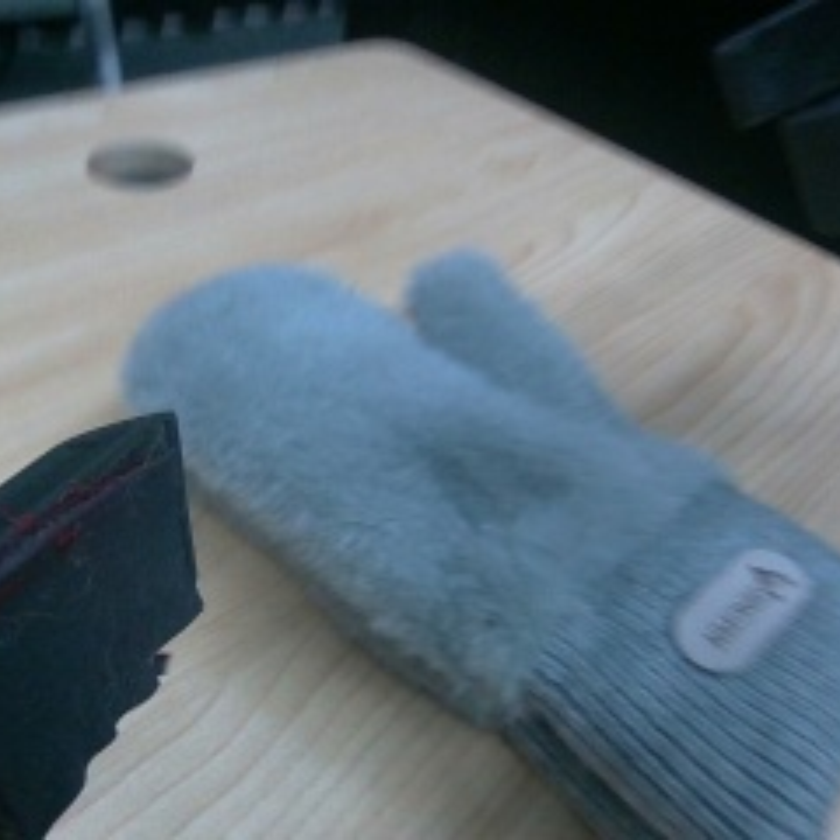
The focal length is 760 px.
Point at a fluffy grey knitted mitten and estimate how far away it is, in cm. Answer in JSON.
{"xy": [540, 554], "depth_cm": 18.2}
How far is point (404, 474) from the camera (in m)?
0.190
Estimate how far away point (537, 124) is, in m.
0.496
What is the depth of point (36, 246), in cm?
31.8
